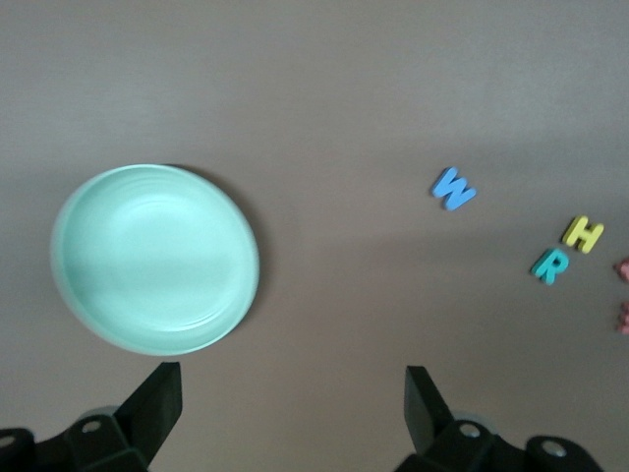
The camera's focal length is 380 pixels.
Up-down offset from the TCP line to the blue letter at (448,186), per the wrist camera?
Options: up: 9.7cm | down: 9.7cm
=> up: 9.7cm
Along the gripper's axis, how far is the blue letter at (448,186) ahead of the jaws?
Options: 12.4cm | 23.2cm | 43.2cm | 80.6cm
=> 23.2cm
Find the left/right offset of the mint green plate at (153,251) relative to the tips of the gripper.
Options: left: 16.3cm | right: 16.3cm
=> left: 16.3cm
What forward distance along the gripper's axis separates the fingertips from the mint green plate?
Options: 6.7cm | 12.7cm | 24.0cm
=> 24.0cm
How far do the fingertips need to slide left or right to match up with the blue letter at (448,186)?
Options: left: 14.3cm | right: 14.3cm
=> right: 14.3cm
Gripper vs the mint green plate in the camera picture: move up or move down to point straight at it?
Options: down | up
=> up
